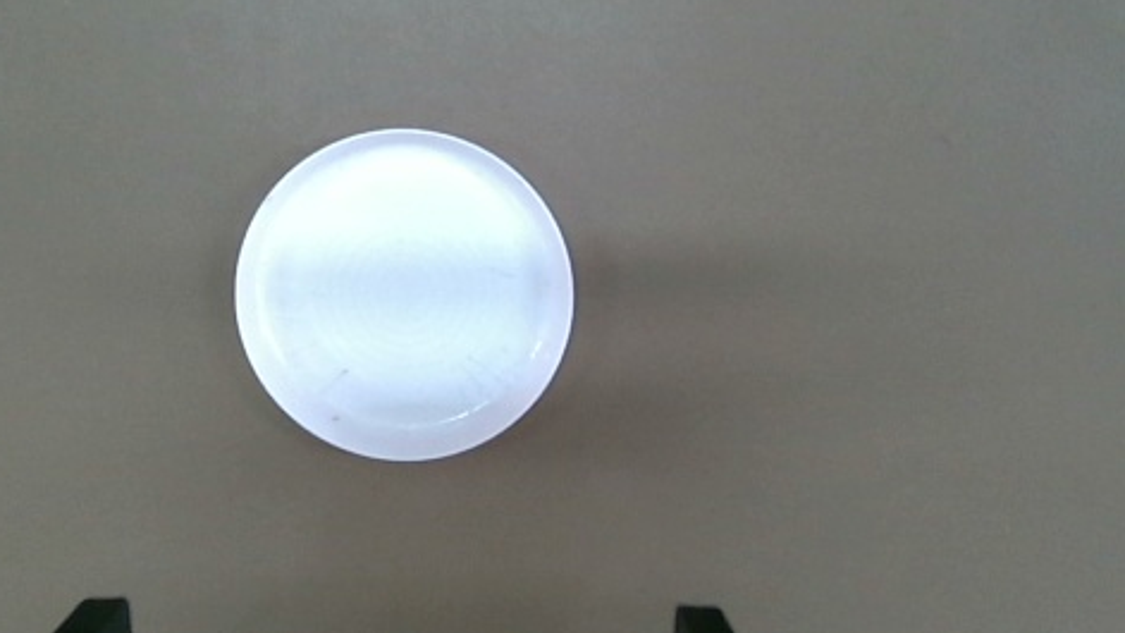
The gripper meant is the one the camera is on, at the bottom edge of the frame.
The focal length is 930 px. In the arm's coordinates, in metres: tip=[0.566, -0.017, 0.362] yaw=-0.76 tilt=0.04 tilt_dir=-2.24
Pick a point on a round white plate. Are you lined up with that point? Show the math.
Round white plate: pixel (407, 295)
Spot straight below the gripper: (443, 299)
Gap right in the picture ~ -0.020 m
Gap up in the picture ~ 0.003 m
Picture right, in the arm's axes = (cos(yaw), sin(yaw)) = (cos(-0.76), sin(-0.76)) = (0.725, -0.689)
Picture up, in the arm's axes = (-sin(yaw), cos(yaw)) = (0.689, 0.725)
Move = gap right * picture right + gap up * picture up = -0.020 * (0.725, -0.689) + 0.003 * (0.689, 0.725) = (-0.012, 0.016) m
New position = tip + move = (0.566, -0.017) + (-0.012, 0.016) = (0.554, -0.001) m
Length of the move = sqrt((-0.012)**2 + 0.016**2) = 0.02000 m
Lined up (within 0.02 m)? 0.02000 >= 0.02, so no
